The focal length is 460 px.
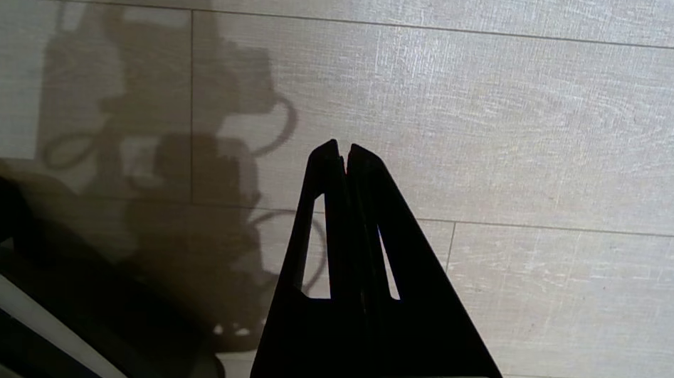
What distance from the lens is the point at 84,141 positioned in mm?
450

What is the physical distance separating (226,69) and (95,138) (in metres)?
0.154

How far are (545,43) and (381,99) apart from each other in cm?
16.3

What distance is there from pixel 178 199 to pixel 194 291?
11.1cm

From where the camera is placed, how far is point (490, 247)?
0.512m

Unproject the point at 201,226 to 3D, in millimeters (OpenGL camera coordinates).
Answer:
(-147, -39, -487)

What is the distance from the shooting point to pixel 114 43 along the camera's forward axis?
0.421 meters

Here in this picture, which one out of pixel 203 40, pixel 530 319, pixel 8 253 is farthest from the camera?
pixel 530 319

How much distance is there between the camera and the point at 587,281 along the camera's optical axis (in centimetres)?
53.5

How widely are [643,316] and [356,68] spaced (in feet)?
1.462

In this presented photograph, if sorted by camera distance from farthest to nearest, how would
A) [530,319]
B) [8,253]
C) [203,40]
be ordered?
[530,319]
[203,40]
[8,253]

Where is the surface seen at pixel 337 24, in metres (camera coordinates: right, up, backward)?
(0.000, 0.156, -0.427)

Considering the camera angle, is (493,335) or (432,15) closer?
(432,15)

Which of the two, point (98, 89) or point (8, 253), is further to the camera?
point (98, 89)

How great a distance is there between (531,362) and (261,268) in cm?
34.3

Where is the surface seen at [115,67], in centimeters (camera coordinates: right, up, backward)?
(-21.5, 11.8, -42.9)

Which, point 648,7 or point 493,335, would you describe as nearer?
point 648,7

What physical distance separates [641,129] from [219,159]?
0.430 meters

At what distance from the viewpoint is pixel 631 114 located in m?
0.472

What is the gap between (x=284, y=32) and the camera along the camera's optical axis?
42.7 centimetres

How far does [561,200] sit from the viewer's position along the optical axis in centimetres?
49.8

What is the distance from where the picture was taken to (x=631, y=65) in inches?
17.93

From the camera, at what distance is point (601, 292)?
54.2 centimetres
